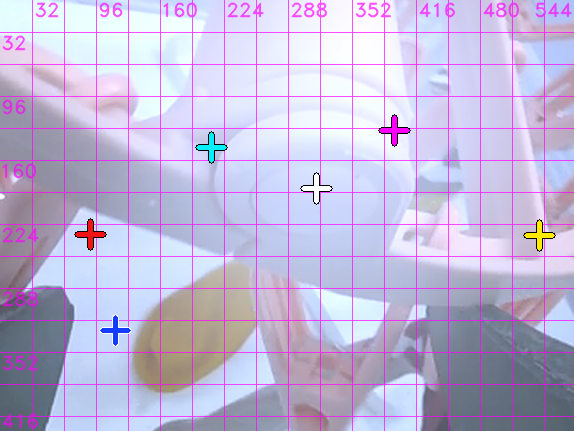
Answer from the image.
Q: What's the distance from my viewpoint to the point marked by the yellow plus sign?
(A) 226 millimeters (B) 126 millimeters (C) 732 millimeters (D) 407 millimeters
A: (B)
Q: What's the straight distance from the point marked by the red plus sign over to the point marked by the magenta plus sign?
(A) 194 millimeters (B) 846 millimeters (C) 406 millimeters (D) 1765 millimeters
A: (C)
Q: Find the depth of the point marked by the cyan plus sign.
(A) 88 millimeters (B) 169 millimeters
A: (A)
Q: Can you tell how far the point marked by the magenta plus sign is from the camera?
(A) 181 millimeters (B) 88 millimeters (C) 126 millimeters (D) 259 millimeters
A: (B)
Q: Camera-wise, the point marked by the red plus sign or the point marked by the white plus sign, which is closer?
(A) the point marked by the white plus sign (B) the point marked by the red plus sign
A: (A)
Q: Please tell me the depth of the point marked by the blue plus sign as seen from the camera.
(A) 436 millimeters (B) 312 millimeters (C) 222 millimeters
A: (A)
